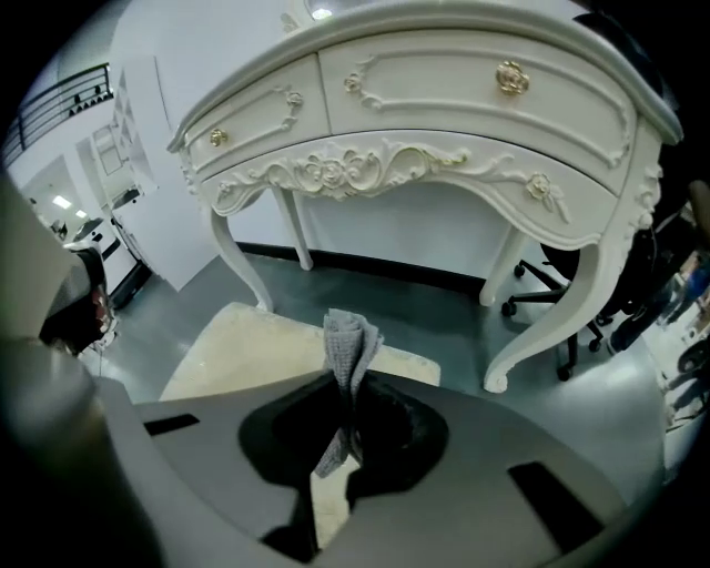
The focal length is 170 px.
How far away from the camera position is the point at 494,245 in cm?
53.7

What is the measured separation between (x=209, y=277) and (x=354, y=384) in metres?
1.480

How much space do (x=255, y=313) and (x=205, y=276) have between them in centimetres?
133.4

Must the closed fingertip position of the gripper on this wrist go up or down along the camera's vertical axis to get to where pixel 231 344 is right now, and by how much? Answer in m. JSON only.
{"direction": "down", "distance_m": 0.025}

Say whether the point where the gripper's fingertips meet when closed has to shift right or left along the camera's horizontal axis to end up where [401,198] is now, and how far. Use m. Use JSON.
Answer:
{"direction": "right", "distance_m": 0.185}

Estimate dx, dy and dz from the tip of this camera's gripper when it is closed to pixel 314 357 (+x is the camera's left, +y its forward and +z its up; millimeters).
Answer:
(35, 65, -25)

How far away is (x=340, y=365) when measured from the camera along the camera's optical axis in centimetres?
9.9

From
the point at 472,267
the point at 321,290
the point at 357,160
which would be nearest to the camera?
the point at 357,160

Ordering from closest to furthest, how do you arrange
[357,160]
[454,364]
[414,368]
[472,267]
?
[414,368] → [357,160] → [454,364] → [472,267]

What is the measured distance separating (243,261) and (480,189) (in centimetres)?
66.6

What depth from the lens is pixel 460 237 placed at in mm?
582

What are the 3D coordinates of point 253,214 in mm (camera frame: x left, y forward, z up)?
(622, 908, 444)

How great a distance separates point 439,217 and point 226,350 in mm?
712

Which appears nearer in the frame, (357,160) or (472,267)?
(357,160)

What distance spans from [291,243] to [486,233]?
98.5 cm

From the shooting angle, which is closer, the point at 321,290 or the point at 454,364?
the point at 454,364

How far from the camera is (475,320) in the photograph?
624 millimetres

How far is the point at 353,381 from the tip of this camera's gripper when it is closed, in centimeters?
1.4

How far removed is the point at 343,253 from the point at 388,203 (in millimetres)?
358

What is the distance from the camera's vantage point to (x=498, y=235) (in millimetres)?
505

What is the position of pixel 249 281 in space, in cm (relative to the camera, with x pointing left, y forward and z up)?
(40.2, 58.5, 1.8)

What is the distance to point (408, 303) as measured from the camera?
2.411ft

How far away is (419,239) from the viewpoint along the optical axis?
0.660 metres

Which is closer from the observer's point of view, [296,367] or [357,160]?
[296,367]

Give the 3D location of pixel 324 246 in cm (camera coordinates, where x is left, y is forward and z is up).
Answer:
(15.7, 88.8, 21.2)

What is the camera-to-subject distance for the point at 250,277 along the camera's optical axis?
57.9 centimetres

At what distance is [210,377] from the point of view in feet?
0.511
